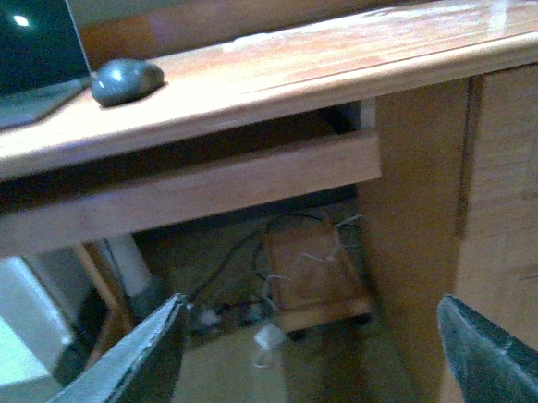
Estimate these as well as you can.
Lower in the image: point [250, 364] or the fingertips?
Point [250, 364]
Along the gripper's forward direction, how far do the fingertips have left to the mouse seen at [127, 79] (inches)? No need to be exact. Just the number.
13
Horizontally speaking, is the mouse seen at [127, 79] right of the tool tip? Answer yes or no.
No
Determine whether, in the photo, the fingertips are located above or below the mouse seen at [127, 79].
Below
